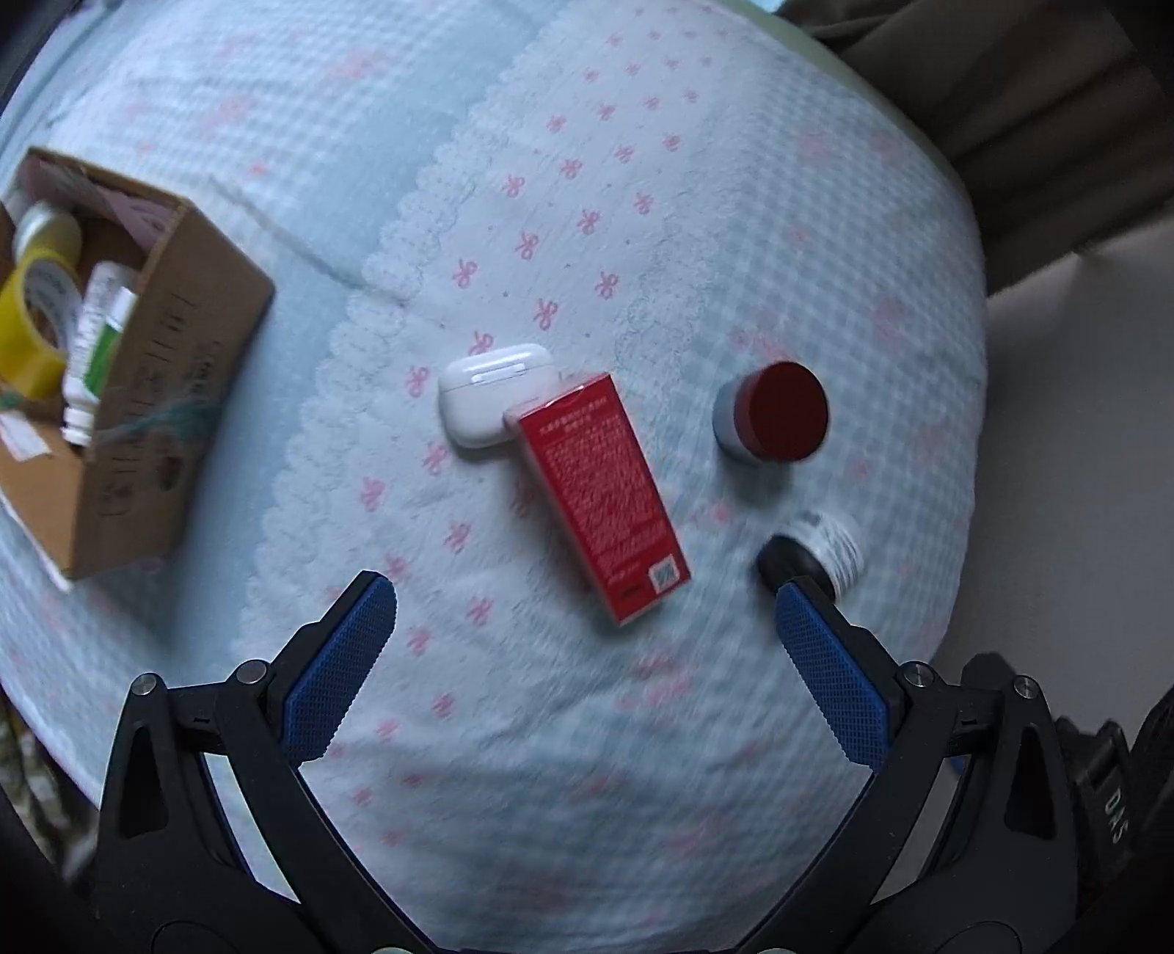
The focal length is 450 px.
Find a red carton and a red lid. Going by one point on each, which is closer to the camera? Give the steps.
Red carton: pixel (588, 461), depth ≈ 17.7 cm
Red lid: pixel (780, 409), depth ≈ 21.1 cm
Comparison: 17.7 < 21.1
Closer: red carton
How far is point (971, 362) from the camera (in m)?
0.309
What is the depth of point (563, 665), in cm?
21.8
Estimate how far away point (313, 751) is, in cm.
6.0
